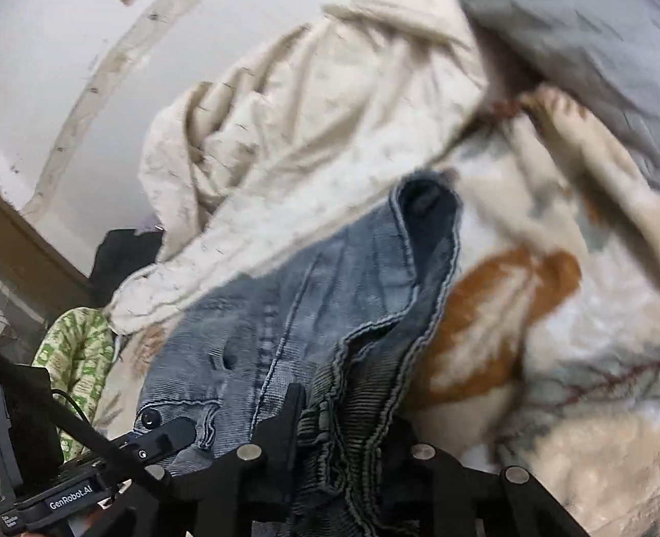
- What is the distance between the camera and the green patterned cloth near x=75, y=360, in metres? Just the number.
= 0.465
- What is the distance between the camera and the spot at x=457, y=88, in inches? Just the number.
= 12.4
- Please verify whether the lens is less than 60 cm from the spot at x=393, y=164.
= yes
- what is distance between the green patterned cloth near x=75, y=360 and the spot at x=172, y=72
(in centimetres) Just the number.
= 72.8
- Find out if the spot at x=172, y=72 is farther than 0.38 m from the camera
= yes
